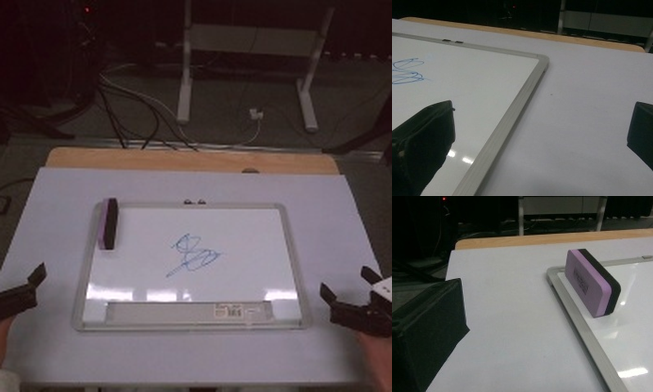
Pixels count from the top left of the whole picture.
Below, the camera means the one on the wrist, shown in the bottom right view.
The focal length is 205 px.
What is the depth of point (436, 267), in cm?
143.5
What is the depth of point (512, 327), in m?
0.266
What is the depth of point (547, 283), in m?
0.347
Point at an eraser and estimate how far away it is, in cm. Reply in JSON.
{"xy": [590, 281], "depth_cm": 27.1}
